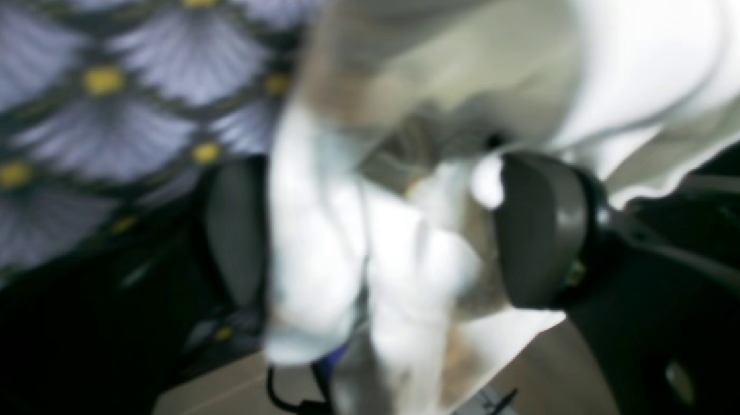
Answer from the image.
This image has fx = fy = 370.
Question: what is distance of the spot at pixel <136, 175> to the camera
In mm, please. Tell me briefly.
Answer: I'd say 89 mm.

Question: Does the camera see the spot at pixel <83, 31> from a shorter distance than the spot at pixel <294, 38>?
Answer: yes

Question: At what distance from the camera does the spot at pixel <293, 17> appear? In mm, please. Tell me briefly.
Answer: Roughly 87 mm.

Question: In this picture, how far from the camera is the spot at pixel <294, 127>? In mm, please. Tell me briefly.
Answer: 81 mm, roughly.

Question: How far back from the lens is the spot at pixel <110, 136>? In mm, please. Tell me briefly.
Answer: Maybe 81 mm.

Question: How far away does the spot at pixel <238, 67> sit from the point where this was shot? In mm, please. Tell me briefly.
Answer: Depth: 87 mm.

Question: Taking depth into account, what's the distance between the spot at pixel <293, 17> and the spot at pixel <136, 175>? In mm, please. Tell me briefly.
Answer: Around 53 mm.

